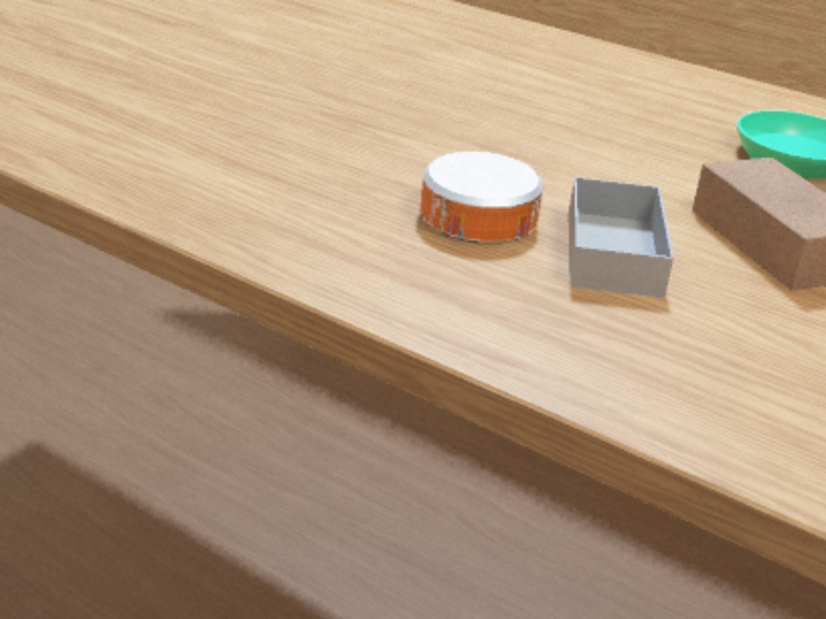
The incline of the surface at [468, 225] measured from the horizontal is 90°.
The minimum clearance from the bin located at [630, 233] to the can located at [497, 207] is 22 mm.
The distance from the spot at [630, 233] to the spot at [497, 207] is 110 mm.
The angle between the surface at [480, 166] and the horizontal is 0°.
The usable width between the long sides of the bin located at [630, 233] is 59 mm.
